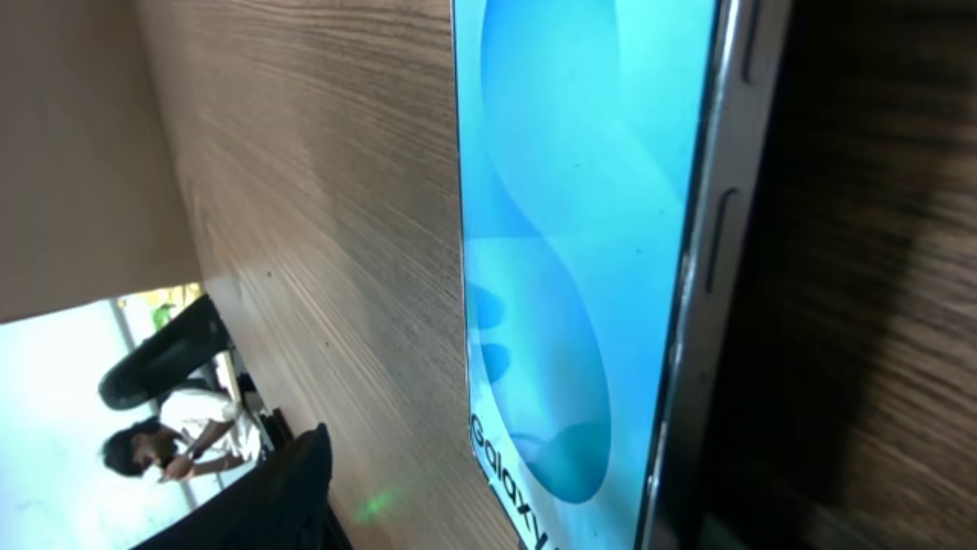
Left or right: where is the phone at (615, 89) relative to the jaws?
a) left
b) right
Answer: b)
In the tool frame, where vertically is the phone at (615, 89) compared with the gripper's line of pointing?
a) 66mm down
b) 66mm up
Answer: b)
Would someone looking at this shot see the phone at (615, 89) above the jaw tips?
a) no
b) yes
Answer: b)
